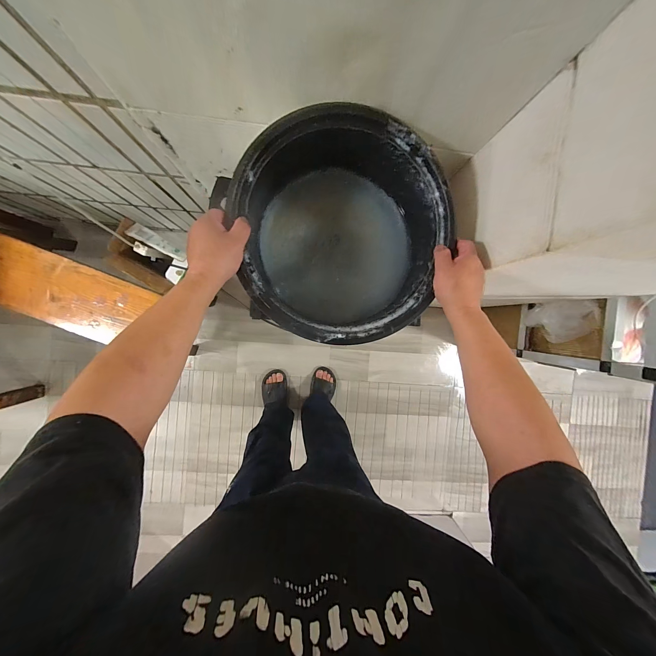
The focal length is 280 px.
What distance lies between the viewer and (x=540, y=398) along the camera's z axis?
333 millimetres

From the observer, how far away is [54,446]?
0.747 ft

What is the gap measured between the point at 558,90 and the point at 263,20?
1.226 feet

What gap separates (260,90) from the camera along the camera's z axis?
1.385 ft

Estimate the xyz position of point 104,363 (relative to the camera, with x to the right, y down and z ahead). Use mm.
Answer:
(-227, 36, 284)

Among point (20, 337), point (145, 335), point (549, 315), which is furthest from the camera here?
point (20, 337)

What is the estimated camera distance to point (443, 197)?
441 mm

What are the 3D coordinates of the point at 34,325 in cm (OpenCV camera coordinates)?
(-117.3, -0.9, 112.0)

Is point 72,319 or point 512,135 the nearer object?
point 512,135

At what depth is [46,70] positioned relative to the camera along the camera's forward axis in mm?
422

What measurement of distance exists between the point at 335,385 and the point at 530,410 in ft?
3.097

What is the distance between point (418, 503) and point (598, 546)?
1.253m

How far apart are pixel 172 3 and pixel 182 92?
13.7 centimetres

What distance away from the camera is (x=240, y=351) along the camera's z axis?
1235mm

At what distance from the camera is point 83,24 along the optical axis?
343mm

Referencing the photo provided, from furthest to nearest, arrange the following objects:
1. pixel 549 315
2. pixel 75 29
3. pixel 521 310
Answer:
pixel 521 310 → pixel 549 315 → pixel 75 29

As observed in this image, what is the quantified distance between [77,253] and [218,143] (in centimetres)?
109.3

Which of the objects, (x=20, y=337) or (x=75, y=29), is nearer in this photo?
(x=75, y=29)

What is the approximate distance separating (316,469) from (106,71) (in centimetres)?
80.2

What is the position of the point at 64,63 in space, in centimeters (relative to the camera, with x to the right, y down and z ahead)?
(-37.7, -37.9, 40.1)

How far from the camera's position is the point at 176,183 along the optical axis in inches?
29.64

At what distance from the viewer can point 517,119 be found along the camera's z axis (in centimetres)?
42.0

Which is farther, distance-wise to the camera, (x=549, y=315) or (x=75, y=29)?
(x=549, y=315)
